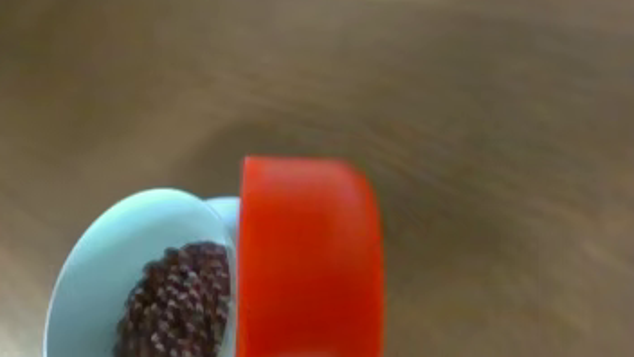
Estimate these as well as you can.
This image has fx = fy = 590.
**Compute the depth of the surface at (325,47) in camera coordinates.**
Its depth is about 15.2 inches.

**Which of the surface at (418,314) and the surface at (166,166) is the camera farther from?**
The surface at (166,166), it's more distant.

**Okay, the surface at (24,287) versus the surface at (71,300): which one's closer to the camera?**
Should be the surface at (71,300).

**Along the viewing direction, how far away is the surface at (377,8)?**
I'd say 14.9 inches.

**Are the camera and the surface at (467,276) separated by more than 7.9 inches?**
Yes.

